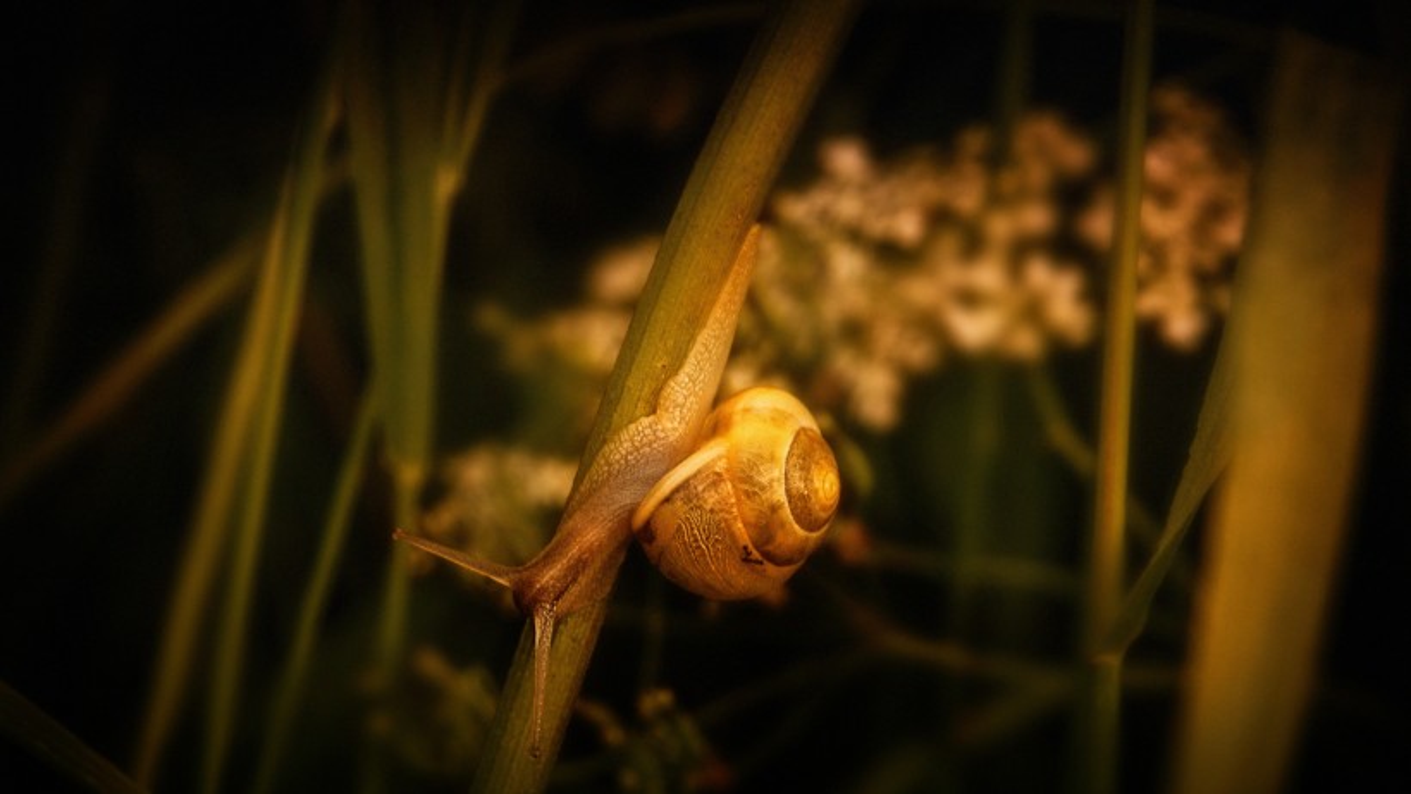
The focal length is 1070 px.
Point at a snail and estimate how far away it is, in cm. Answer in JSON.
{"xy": [682, 495], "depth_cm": 9.2}
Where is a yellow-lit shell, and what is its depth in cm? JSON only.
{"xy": [742, 500], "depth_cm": 9.3}
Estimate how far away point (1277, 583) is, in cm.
8.2
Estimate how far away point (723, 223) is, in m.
0.076
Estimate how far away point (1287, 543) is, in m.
0.083
